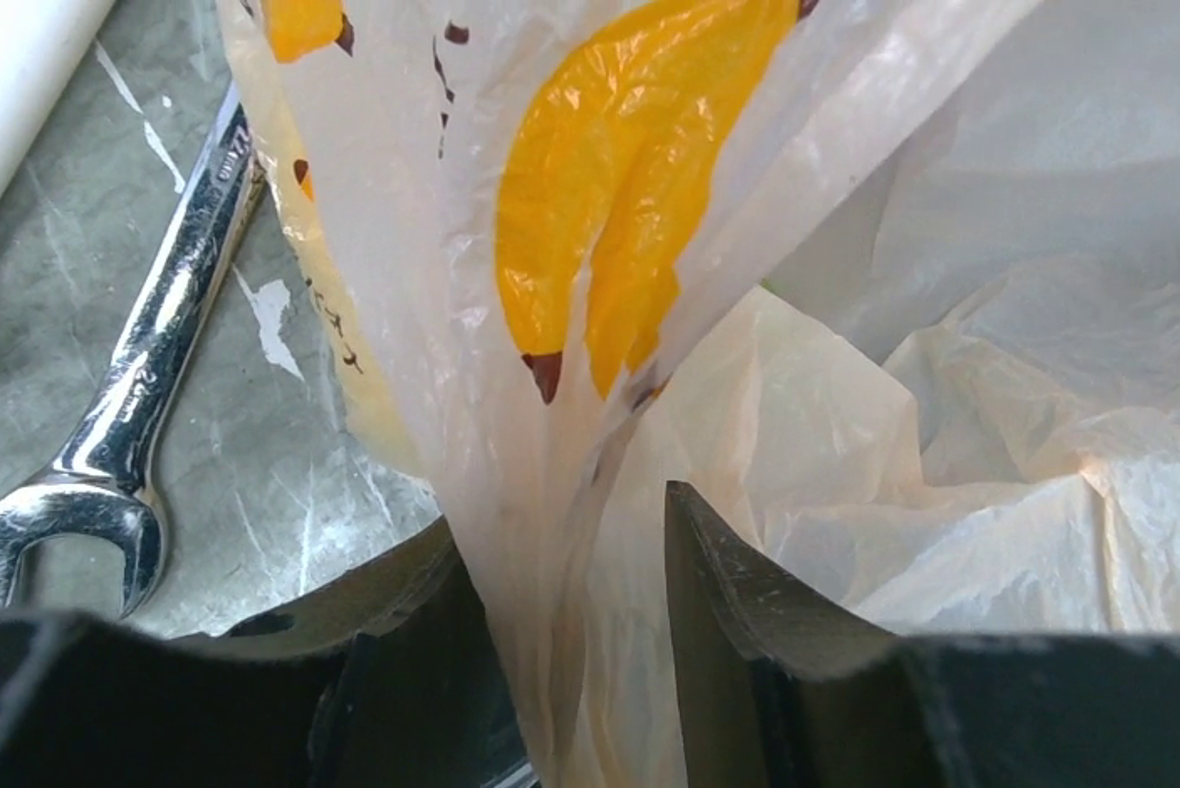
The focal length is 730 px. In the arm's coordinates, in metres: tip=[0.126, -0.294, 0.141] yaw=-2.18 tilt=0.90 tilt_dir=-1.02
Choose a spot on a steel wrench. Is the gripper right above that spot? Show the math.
Steel wrench: at (126, 420)
Going straight down, the gripper lands at: (442, 427)
Gap right in the picture: about -0.097 m
Gap up in the picture: about 0.007 m
Picture right, in the arm's axes = (cos(yaw), sin(yaw)) = (cos(-2.18), sin(-2.18)) = (-0.572, -0.820)
Picture up, in the arm's axes = (-sin(yaw), cos(yaw)) = (0.820, -0.572)
Move = gap right * picture right + gap up * picture up = -0.097 * (-0.572, -0.820) + 0.007 * (0.820, -0.572) = (0.061, 0.076) m
New position = tip + move = (0.126, -0.294) + (0.061, 0.076) = (0.187, -0.218) m
Distance to move = sqrt(0.061^2 + 0.076^2) = 0.097 m
Lined up (within 0.02 m)? 0.097 >= 0.02, so no
